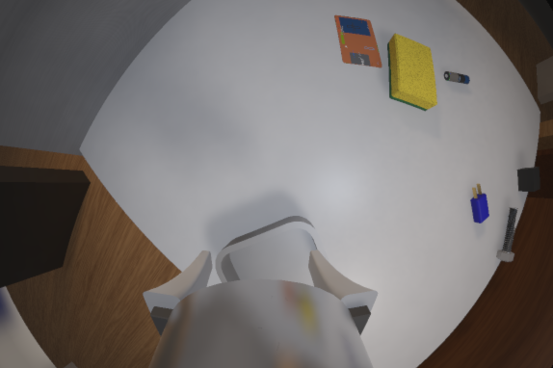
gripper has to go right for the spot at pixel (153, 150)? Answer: no
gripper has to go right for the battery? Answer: yes
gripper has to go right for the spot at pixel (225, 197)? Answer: no
